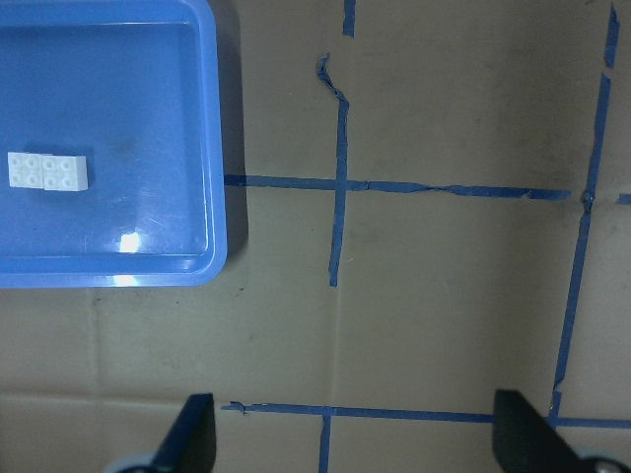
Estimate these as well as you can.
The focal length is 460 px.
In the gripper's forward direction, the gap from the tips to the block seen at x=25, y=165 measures 11 inches.
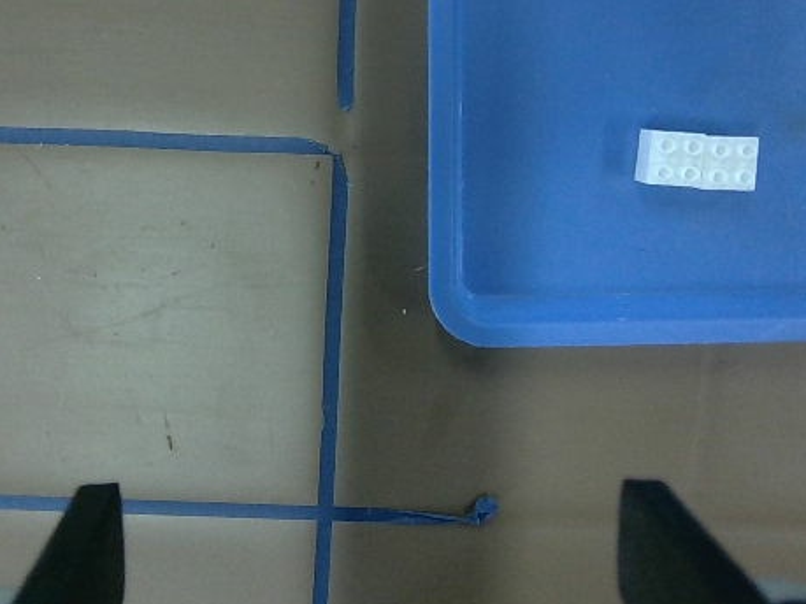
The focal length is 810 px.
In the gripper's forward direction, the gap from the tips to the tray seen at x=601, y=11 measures 14 inches.
